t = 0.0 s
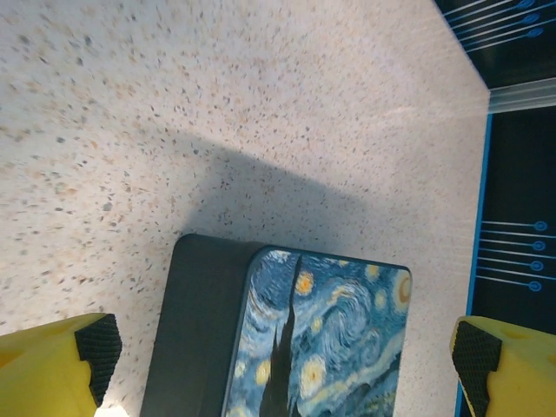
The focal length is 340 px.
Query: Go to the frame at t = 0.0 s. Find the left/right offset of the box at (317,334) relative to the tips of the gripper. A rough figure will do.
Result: 19 mm to the right.
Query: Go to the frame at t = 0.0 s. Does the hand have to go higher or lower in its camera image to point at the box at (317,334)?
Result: Down.
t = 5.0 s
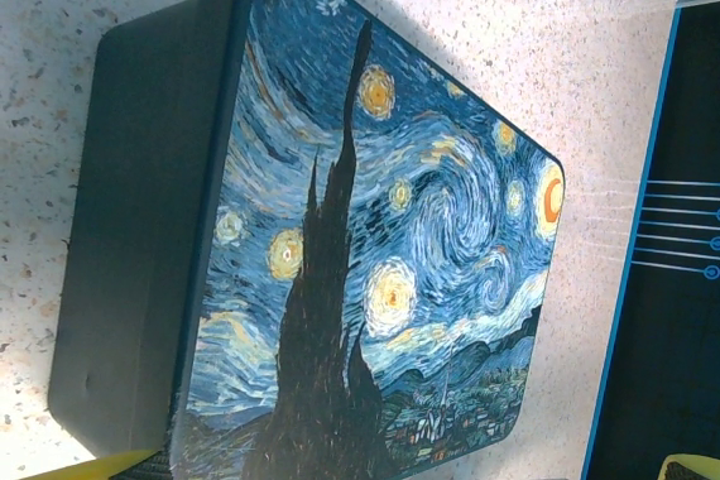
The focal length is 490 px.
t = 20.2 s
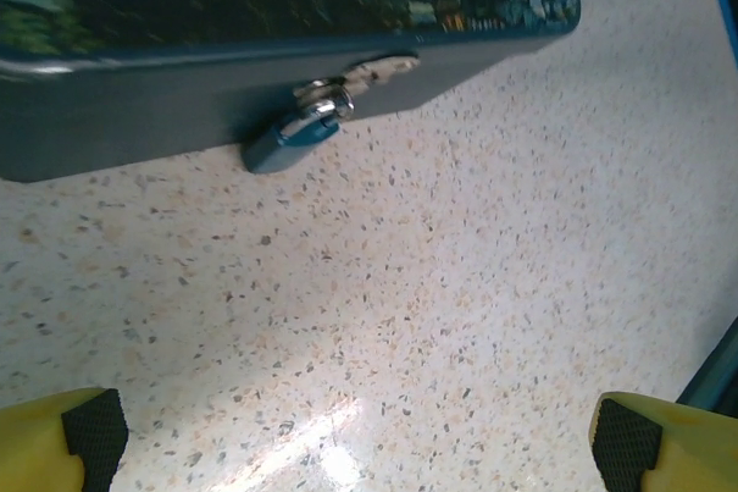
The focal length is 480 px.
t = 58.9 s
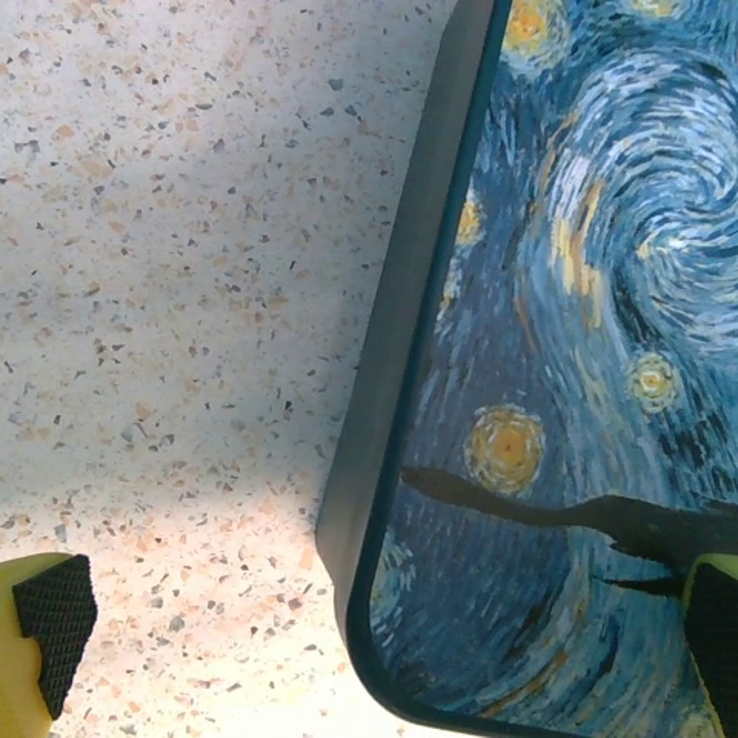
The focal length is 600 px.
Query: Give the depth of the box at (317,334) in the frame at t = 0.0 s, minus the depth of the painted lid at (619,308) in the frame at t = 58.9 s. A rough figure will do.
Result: 93 mm.
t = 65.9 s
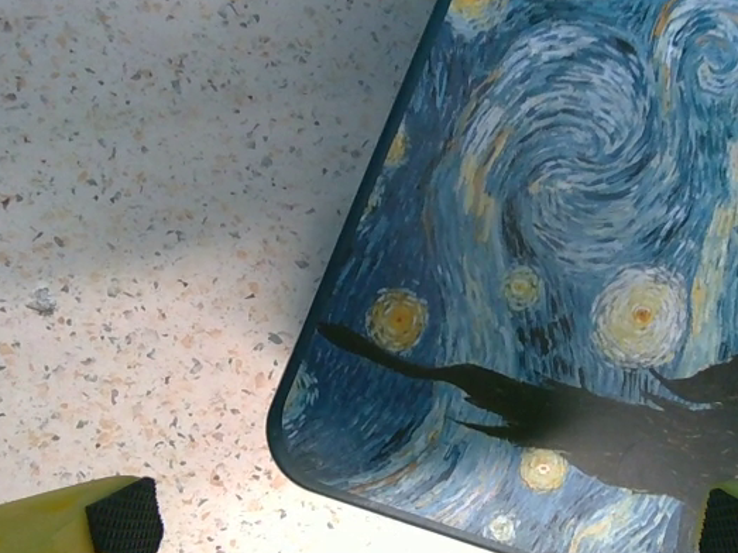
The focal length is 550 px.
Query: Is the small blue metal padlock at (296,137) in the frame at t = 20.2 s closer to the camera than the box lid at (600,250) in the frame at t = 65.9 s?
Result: No.
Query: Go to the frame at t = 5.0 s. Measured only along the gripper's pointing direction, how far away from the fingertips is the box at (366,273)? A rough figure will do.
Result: 53 mm.
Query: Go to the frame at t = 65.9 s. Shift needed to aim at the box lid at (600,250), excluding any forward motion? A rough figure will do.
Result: 38 mm to the right / 29 mm up.
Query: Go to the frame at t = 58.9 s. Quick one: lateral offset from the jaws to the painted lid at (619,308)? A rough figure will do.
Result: 37 mm to the right.
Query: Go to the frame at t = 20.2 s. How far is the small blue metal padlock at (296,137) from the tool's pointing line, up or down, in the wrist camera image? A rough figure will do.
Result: 36 mm up.
